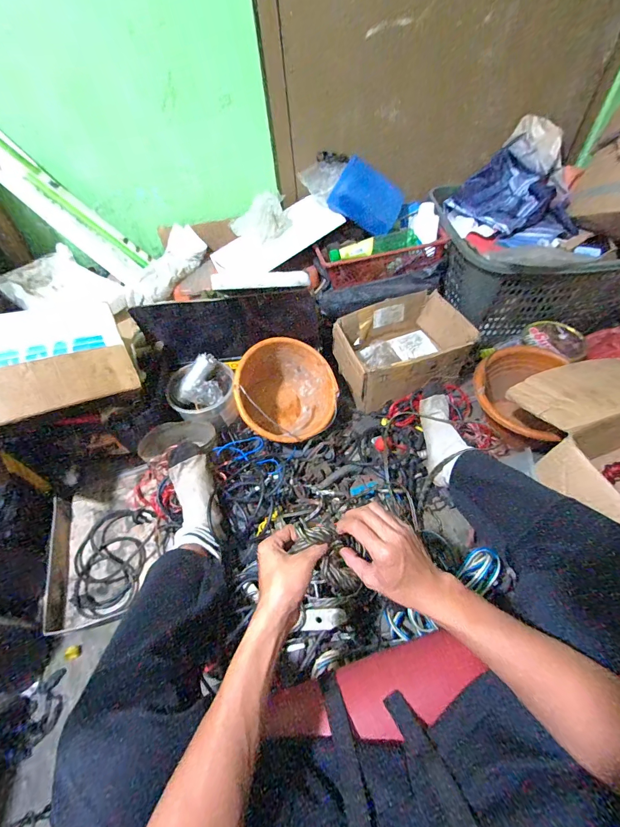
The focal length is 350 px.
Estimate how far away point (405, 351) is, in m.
0.869
